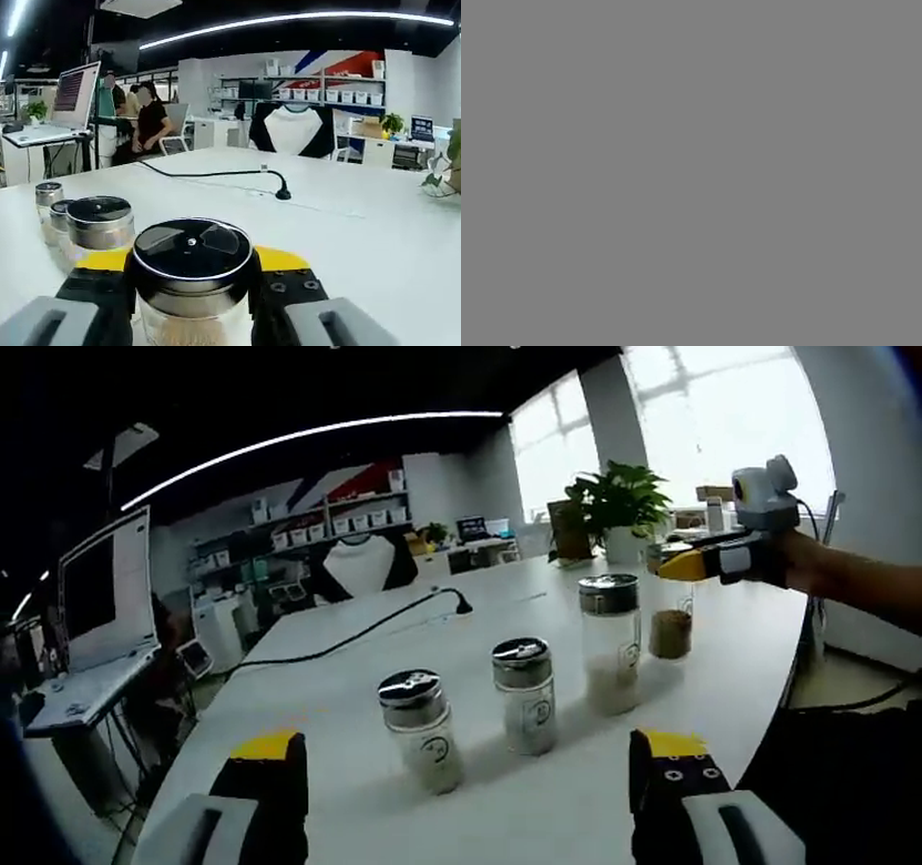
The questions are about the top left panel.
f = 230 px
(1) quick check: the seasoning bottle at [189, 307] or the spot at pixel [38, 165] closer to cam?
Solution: The seasoning bottle at [189, 307]
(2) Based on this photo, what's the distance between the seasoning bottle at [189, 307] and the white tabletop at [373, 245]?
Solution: 0.37 m
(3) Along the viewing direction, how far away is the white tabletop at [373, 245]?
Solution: 0.33 m
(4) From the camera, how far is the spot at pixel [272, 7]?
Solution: 3.23 m
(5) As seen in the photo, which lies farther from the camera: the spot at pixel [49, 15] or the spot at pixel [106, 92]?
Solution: The spot at pixel [106, 92]
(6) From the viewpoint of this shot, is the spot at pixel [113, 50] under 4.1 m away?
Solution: Yes
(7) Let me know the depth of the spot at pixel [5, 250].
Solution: 0.21 m
